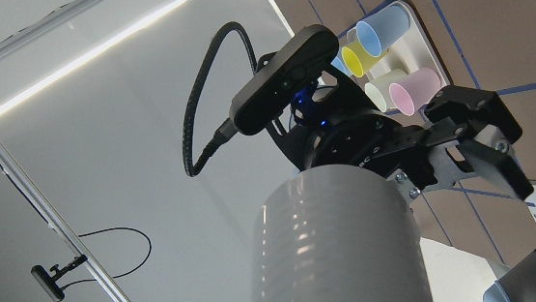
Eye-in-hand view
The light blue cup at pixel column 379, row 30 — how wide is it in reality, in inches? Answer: 2.5 inches
